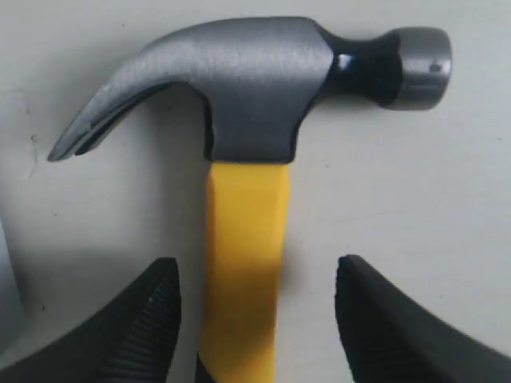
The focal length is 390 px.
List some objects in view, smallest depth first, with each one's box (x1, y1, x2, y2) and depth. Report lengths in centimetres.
1. yellow claw hammer: [49, 18, 451, 383], 10.1 cm
2. gray metal object: [49, 18, 450, 163], 10.1 cm

